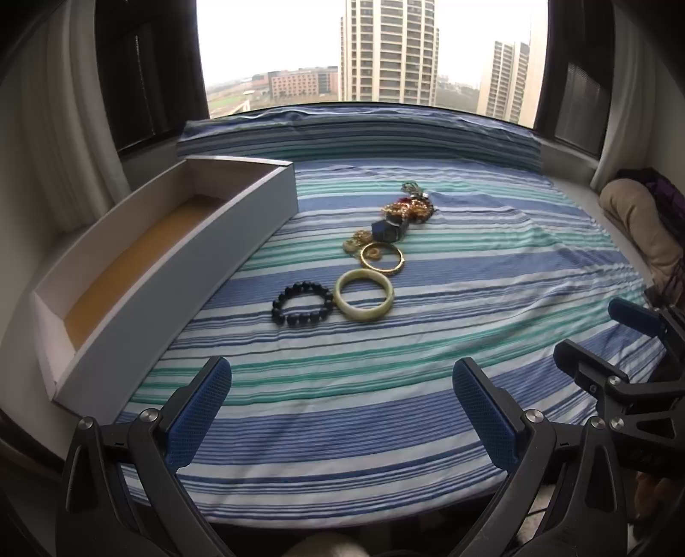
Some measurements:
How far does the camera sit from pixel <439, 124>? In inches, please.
Estimated at 24.7 inches.

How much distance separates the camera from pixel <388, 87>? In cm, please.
Roughly 69.0 centimetres.

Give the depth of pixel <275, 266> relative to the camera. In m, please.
Estimated at 0.384 metres.

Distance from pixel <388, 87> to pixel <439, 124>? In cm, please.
Around 23.6 centimetres, point to point.

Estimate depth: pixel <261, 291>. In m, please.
Maybe 0.351 metres.

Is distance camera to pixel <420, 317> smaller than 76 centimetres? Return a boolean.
true

